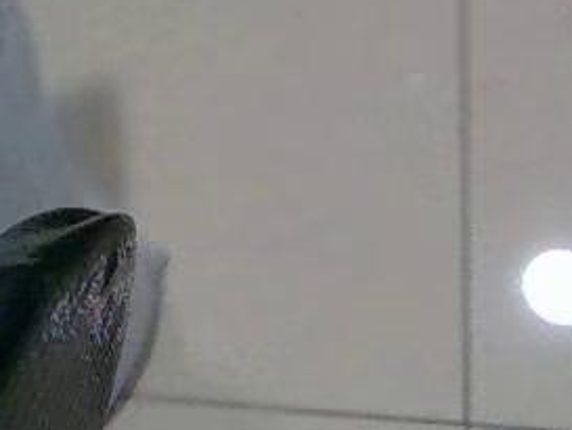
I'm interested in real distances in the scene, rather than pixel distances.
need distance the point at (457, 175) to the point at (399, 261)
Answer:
The Euclidean distance from the point at (457, 175) to the point at (399, 261) measures 100 mm.
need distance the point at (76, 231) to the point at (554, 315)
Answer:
The Euclidean distance from the point at (76, 231) to the point at (554, 315) measures 622 mm.
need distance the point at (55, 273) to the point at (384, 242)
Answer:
The Euclidean distance from the point at (55, 273) to the point at (384, 242) measures 628 mm.
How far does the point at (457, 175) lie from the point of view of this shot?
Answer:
The point at (457, 175) is at a depth of 729 mm.
